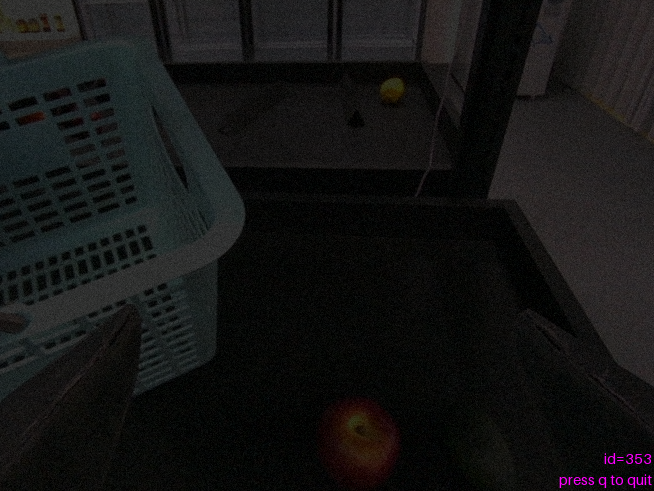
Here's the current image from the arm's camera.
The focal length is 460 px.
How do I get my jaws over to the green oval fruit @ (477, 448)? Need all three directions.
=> 17.1 cm right, 33.2 cm down and 18.9 cm forward to reach the green oval fruit @ (477, 448).
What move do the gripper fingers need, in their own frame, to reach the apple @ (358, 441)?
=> Travel 5.5 cm right, 31.5 cm down and 18.5 cm forward.
